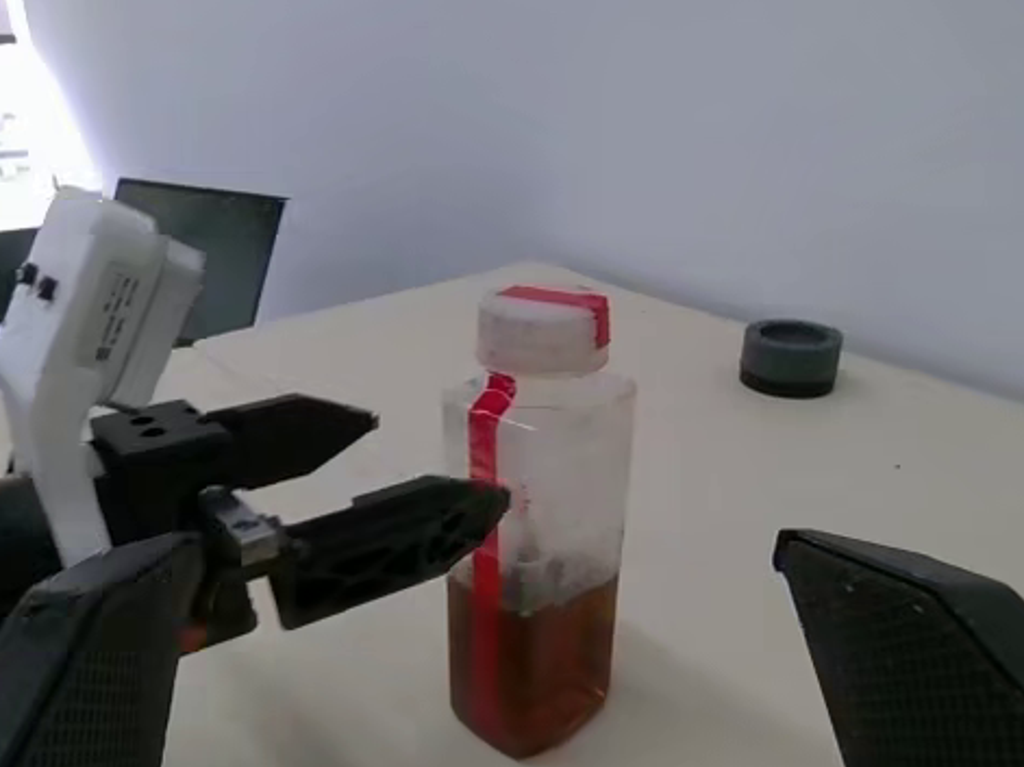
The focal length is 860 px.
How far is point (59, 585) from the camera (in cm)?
7.9
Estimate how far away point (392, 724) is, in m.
0.325
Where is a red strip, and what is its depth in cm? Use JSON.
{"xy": [592, 303], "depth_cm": 25.7}
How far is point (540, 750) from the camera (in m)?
0.305
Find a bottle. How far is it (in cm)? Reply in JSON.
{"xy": [542, 424], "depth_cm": 25.3}
